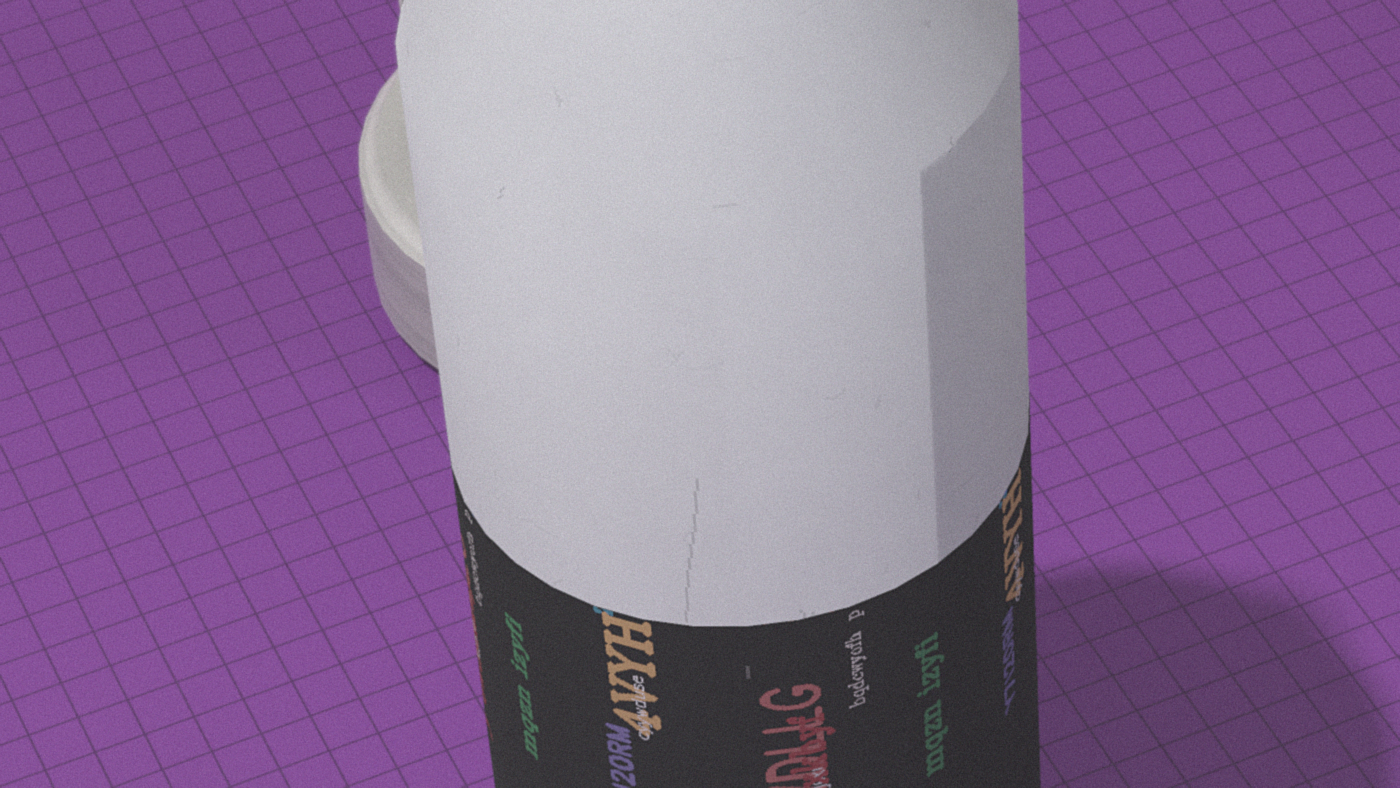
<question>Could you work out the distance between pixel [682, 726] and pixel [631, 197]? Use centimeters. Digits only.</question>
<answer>10.4</answer>
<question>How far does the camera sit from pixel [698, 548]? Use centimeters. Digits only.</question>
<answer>76.3</answer>
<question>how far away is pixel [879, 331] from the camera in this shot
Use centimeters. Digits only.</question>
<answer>74.2</answer>
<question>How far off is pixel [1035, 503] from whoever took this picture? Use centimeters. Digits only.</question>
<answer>100.6</answer>
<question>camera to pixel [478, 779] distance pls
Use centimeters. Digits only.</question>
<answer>96.4</answer>
